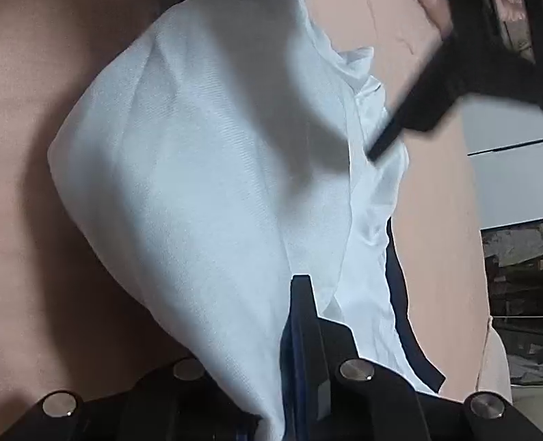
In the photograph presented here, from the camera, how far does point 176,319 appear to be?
75 millimetres

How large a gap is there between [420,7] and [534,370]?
2385 millimetres

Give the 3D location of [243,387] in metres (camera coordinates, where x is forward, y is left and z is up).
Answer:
(0.074, 0.005, -0.031)

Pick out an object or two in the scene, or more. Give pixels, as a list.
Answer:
- white garment (208,167)

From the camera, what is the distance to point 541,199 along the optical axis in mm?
2021

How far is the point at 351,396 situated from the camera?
7.4 centimetres

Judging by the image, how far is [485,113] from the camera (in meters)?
2.072

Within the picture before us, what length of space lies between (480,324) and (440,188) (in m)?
0.649

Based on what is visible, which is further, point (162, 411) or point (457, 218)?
point (457, 218)

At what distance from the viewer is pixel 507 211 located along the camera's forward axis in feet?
7.000

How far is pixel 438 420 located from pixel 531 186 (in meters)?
2.425

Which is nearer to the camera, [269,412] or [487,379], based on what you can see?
[269,412]

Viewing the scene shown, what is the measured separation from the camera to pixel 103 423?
68mm

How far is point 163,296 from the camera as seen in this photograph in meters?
0.075

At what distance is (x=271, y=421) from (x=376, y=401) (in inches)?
0.78

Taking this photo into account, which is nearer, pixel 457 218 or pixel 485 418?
pixel 485 418

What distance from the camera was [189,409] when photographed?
7.4cm

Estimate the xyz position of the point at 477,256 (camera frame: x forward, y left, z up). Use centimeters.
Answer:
(113.8, -60.1, -11.6)
